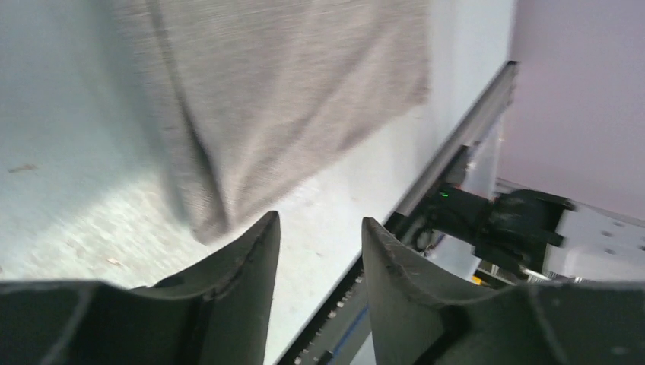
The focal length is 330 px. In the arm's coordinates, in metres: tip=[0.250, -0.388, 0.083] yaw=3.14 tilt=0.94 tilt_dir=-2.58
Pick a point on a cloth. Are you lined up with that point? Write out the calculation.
Cloth: pixel (278, 77)
Going straight down, the gripper lands at: (233, 183)
Offset right in the picture ≈ 0.036 m
Offset up in the picture ≈ 0.056 m
Picture right, in the arm's axes = (cos(yaw), sin(yaw)) = (cos(3.14), sin(3.14)) = (-1.000, 0.002)
Picture up, in the arm's axes = (-sin(yaw), cos(yaw)) = (-0.002, -1.000)
Move = offset right × picture right + offset up × picture up = 0.036 × (-1.000, 0.002) + 0.056 × (-0.002, -1.000) = (-0.036, -0.056) m
Target = tip + move = (0.250, -0.388) + (-0.036, -0.056) = (0.214, -0.444) m
Distance to move = √((-0.036)² + (-0.056)²) = 0.067 m
Lined up (within 0.02 m)? 0.067 ≥ 0.02, so no
